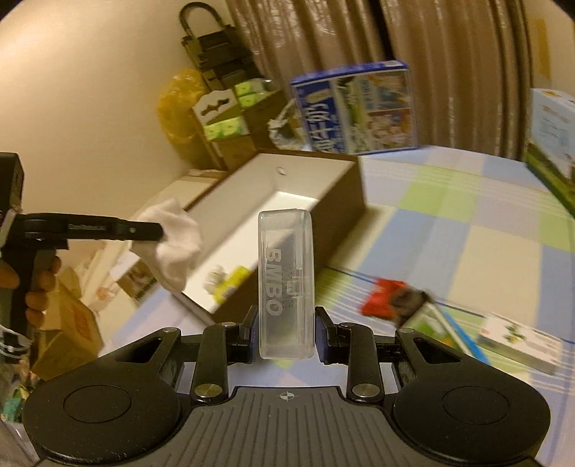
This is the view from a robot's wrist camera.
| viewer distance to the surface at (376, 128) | 58.1cm |
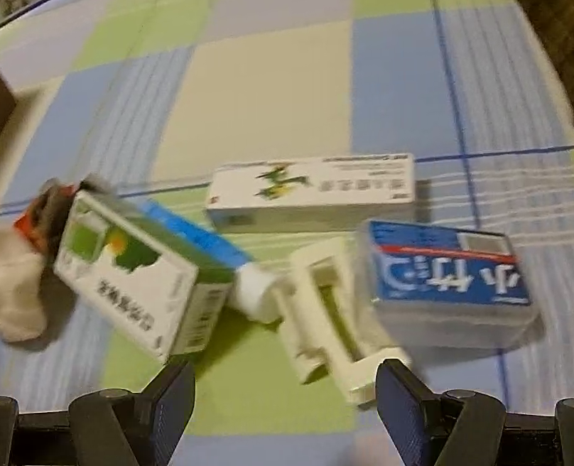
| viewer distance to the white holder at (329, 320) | 25.6cm |
